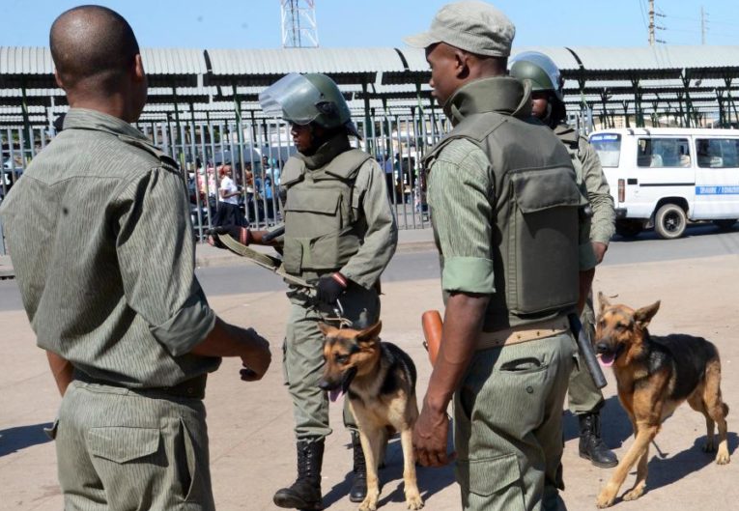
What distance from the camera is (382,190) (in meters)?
4.95

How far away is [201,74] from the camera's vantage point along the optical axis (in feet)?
70.2

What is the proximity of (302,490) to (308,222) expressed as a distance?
4.35 feet

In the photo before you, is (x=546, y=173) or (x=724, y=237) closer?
(x=546, y=173)

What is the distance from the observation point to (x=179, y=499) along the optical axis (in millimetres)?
2453

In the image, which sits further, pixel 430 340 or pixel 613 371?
pixel 613 371

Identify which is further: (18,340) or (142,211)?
(18,340)

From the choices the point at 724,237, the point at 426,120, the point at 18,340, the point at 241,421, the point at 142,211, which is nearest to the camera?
the point at 142,211

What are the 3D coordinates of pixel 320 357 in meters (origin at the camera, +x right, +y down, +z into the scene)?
(-0.25, 0.51, 4.91)

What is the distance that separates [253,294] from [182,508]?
1013cm

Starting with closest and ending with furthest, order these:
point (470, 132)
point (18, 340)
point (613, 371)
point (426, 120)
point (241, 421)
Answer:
point (470, 132)
point (613, 371)
point (241, 421)
point (18, 340)
point (426, 120)

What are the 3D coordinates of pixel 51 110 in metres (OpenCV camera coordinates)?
(-8.60, -3.92, 26.63)

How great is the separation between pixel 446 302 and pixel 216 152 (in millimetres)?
17336

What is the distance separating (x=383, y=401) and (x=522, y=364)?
2.08 m

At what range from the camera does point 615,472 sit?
15.6ft

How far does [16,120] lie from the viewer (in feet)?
108

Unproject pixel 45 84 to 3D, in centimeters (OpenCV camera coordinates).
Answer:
(-713, -377, 2169)

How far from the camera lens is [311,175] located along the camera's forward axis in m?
5.02

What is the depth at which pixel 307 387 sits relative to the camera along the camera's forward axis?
493 cm

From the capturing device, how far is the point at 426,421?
273 cm

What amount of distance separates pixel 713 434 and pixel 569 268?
9.82 feet

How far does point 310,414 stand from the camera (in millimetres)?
4910

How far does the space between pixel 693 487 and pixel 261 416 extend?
9.56 ft
